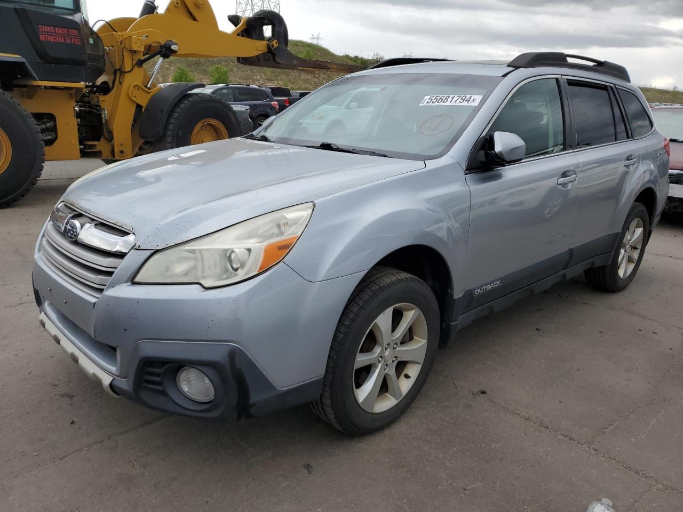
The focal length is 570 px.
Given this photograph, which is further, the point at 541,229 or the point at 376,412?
the point at 541,229

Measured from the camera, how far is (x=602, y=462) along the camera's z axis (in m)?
2.56

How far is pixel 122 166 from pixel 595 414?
9.21 feet

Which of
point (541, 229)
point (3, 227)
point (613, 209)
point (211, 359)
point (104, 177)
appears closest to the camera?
point (211, 359)

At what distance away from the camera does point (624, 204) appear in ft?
14.0

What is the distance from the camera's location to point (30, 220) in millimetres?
6293

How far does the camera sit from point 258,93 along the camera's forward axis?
691 inches

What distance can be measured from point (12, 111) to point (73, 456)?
18.1 feet

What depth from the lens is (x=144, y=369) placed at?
2.12 metres

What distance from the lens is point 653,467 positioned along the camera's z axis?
2.55m

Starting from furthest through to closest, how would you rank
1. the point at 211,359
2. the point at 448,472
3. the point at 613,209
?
the point at 613,209 > the point at 448,472 > the point at 211,359

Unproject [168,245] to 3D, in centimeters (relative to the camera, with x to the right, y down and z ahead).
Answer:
(-64, -4, 211)

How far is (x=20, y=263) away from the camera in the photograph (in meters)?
4.82

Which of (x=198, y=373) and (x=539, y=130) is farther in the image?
(x=539, y=130)

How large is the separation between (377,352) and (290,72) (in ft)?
208

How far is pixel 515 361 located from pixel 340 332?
1658mm

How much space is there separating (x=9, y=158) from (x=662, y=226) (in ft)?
28.0

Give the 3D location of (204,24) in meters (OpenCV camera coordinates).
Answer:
(-2.07, -3.49, 8.61)

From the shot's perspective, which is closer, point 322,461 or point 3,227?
point 322,461

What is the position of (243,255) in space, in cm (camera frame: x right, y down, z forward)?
(-36, 0, 208)

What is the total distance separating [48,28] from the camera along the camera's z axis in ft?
22.0

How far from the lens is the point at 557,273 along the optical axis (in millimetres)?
3781

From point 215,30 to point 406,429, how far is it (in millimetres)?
7701
